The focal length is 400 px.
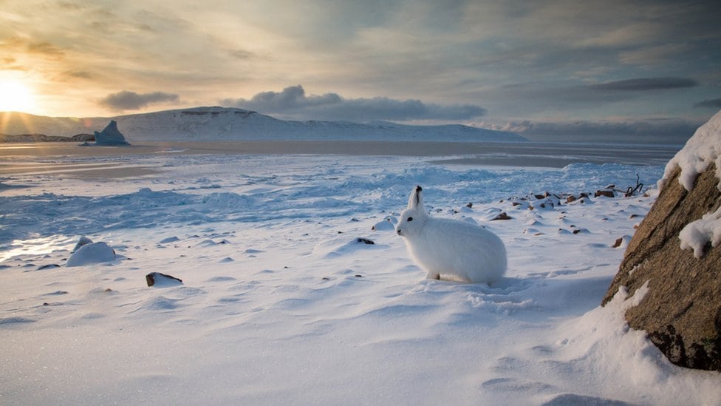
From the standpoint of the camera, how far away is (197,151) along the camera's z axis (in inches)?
1645

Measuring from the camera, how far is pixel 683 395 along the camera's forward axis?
61.2 inches

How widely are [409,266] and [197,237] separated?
5.23m

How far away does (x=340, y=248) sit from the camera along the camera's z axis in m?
5.92

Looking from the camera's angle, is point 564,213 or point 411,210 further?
point 564,213

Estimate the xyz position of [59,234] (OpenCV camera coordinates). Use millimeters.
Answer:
(-6656, 702, 8836)

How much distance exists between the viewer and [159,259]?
6.28 meters

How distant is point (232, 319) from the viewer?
289cm

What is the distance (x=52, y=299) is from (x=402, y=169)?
17.9 m

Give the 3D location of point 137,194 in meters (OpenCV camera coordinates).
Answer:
(-7.06, -0.28, 12.67)

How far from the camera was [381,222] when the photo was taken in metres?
7.77

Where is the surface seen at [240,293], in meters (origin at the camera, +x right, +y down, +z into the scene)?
(-1.11, 0.83, 3.69)

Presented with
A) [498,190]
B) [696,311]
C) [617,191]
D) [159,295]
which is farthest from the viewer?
[498,190]

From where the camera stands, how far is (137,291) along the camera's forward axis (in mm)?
4012

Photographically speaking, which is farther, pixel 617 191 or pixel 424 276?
pixel 617 191

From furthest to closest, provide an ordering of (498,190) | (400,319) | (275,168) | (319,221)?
(275,168) > (498,190) > (319,221) > (400,319)

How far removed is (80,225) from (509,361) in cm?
1059

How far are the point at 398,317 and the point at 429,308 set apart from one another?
0.26 meters

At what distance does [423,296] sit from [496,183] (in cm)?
1446

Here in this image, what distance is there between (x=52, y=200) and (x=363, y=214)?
9.07 meters

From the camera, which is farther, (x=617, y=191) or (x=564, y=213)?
(x=617, y=191)

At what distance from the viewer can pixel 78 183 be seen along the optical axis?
15500 mm

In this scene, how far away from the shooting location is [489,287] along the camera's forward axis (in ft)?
11.5
